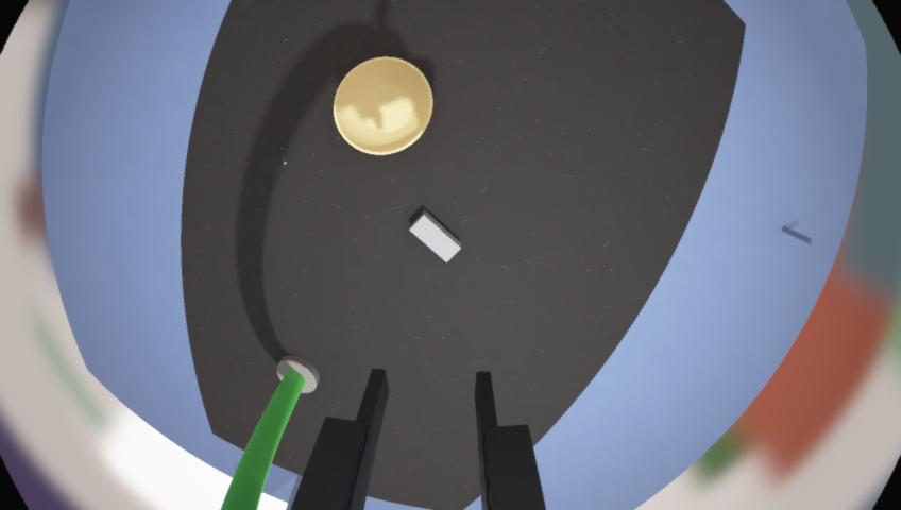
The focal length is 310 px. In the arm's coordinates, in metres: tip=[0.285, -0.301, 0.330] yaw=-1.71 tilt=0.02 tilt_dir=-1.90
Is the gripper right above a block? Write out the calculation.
Block: at (436, 236)
Spot straight below the gripper: (442, 219)
Offset right in the image ~ -0.009 m
Offset up in the image ~ -0.017 m
Image right, in the arm's axes = (cos(yaw), sin(yaw)) = (cos(-1.71), sin(-1.71)) = (-0.139, -0.990)
Image up, in the arm's axes = (-sin(yaw), cos(yaw)) = (0.990, -0.139)
Move = offset right * image right + offset up * image up = -0.009 * (-0.139, -0.990) + (-0.017) * (0.990, -0.139) = (-0.016, 0.011) m
New position = tip + move = (0.285, -0.301) + (-0.016, 0.011) = (0.269, -0.290) m
Distance to move = sqrt((-0.016)**2 + 0.011**2) = 0.019 m
Lined up (within 0.02 m)? 0.019 < 0.02, so yes
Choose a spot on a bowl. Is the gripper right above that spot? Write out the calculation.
Bowl: at (383, 105)
Spot straight below the gripper: (442, 219)
Offset right in the image ~ -0.081 m
Offset up in the image ~ 0.162 m
Image right, in the arm's axes = (cos(yaw), sin(yaw)) = (cos(-1.71), sin(-1.71)) = (-0.139, -0.990)
Image up, in the arm's axes = (-sin(yaw), cos(yaw)) = (0.990, -0.139)
Move = offset right * image right + offset up * image up = -0.081 * (-0.139, -0.990) + 0.162 * (0.990, -0.139) = (0.172, 0.058) m
New position = tip + move = (0.285, -0.301) + (0.172, 0.058) = (0.457, -0.243) m
Distance to move = sqrt(0.172**2 + 0.058**2) = 0.182 m
Lined up (within 0.02 m)? 0.182 >= 0.02, so no
